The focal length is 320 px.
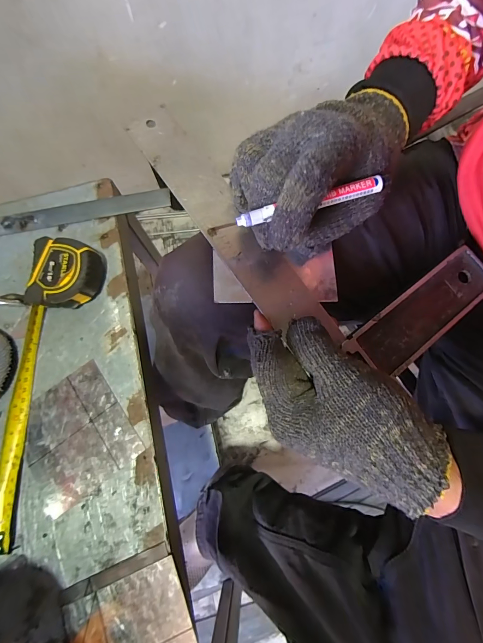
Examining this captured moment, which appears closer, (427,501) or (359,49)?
(427,501)

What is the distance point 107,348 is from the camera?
0.352 metres

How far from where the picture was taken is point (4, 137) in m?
0.714

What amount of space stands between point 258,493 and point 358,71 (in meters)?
0.963

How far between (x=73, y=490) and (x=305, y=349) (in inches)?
10.42

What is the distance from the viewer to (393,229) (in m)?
0.288

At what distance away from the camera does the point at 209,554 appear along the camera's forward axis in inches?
22.10

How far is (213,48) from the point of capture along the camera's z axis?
25.43 inches

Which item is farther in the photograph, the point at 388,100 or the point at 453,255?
the point at 453,255

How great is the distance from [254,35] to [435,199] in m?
0.611

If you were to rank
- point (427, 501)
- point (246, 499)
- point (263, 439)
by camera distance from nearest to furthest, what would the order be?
point (427, 501)
point (246, 499)
point (263, 439)

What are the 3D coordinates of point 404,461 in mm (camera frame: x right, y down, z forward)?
(92, 78, 184)

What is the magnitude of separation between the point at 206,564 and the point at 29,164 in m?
0.967

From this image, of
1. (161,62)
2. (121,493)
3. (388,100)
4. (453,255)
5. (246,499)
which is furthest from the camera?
(161,62)

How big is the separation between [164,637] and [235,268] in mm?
314

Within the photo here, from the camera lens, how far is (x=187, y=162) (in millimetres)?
265

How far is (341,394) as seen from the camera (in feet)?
0.656

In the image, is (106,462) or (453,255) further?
(106,462)

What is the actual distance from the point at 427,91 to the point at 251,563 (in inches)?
22.78

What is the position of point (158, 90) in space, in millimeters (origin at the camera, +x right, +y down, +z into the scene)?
(-185, -523, 699)

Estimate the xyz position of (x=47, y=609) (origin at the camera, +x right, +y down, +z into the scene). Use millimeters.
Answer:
(-167, 248, 301)

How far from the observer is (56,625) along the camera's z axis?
298 millimetres

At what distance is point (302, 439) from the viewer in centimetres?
20.8
